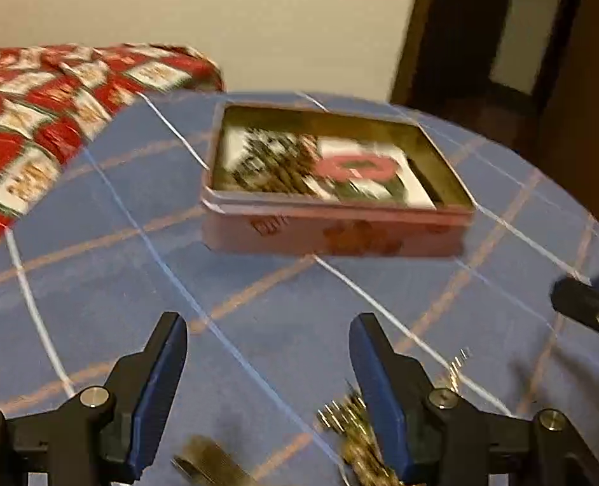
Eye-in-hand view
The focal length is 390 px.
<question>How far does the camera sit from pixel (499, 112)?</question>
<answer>2801 millimeters</answer>
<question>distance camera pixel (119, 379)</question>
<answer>78 millimeters</answer>
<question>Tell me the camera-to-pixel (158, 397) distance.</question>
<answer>79 millimeters</answer>
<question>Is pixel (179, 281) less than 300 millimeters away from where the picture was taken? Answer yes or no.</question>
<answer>Yes</answer>
